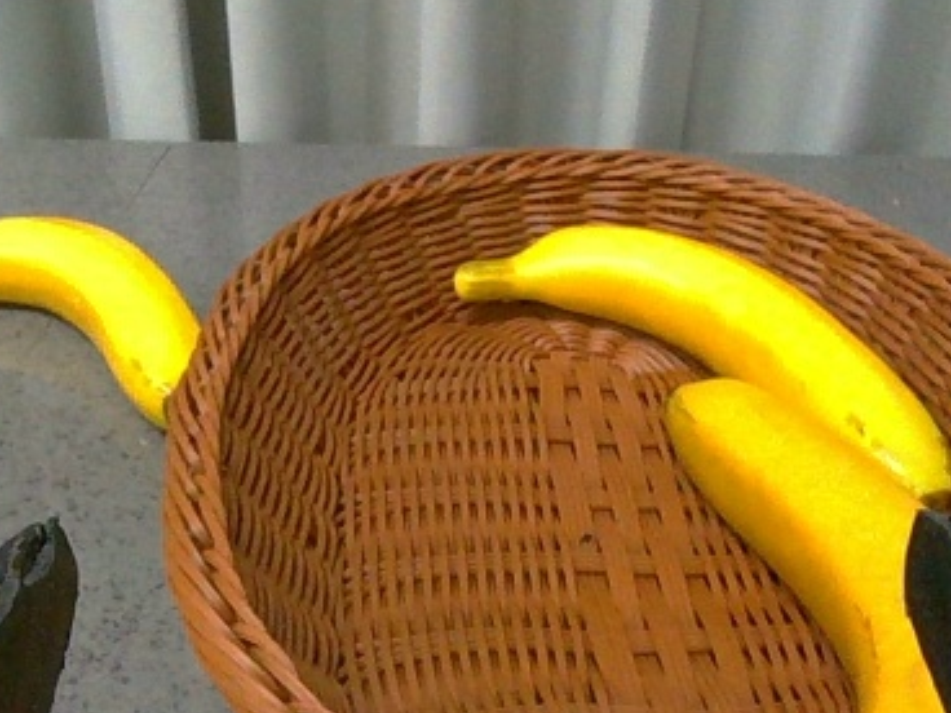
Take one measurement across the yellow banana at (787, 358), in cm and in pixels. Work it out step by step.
Real size ≈ 16.1 cm
Edges: (529, 246), (934, 422)
Apparent size = sqrt((934 - 529)^2 + (422 - 246)^2) = 442 px
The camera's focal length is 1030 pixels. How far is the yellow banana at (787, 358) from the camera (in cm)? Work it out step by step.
Distance = focal length * real size / apparent size = 1030 * 16.1 / 442 = 37.5 cm
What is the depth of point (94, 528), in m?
0.33
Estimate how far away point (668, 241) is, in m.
0.40
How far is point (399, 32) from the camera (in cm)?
62.8
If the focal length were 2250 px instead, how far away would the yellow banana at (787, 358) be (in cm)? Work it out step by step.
Distance = focal length * real size / apparent size = 2250 * 16.1 / 442 = 82.0 cm
